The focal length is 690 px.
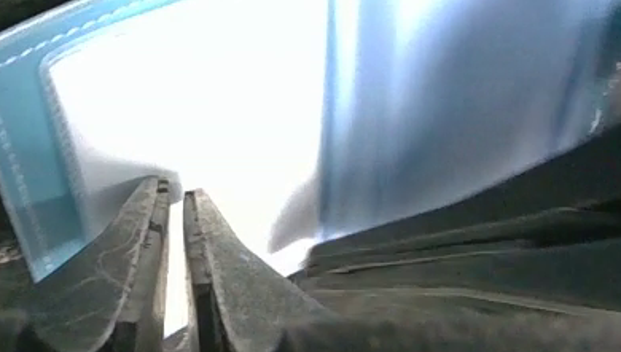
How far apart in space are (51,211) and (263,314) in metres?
0.078

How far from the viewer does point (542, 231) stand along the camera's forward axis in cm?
14.7

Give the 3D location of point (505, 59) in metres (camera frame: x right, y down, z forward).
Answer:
(0.048, -0.030, 0.183)

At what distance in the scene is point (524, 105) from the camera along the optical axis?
196 millimetres

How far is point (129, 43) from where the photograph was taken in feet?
0.423

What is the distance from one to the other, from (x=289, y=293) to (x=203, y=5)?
6.6 cm

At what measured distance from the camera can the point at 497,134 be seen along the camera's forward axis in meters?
0.199

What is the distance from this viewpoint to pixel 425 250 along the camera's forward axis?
6.30 inches

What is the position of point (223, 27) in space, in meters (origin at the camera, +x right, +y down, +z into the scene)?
(-0.018, -0.030, 0.138)

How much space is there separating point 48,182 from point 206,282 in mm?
62

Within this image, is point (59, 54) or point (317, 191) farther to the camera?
point (317, 191)

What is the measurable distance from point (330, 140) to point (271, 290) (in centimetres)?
8.7

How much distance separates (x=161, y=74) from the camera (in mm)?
137

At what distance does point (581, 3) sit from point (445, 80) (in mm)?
40

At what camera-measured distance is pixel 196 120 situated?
0.149 meters

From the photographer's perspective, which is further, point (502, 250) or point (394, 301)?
point (394, 301)

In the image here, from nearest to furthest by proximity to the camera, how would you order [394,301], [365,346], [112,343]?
1. [365,346]
2. [112,343]
3. [394,301]

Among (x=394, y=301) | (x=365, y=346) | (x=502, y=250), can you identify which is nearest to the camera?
(x=365, y=346)

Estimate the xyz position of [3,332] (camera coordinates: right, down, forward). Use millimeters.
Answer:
(-17, 9, 36)

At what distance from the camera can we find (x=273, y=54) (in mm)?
149

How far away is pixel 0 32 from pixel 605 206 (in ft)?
0.381

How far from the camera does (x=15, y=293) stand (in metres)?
0.153

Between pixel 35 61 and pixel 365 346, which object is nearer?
pixel 365 346
